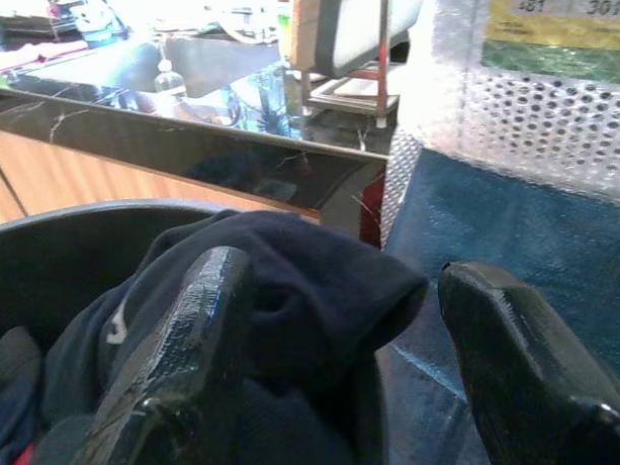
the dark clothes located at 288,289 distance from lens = 5.1 in
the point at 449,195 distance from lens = 12.5 in
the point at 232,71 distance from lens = 41.2 in
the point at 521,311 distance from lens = 2.8 in
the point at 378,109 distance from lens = 19.4 in
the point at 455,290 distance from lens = 3.7 in
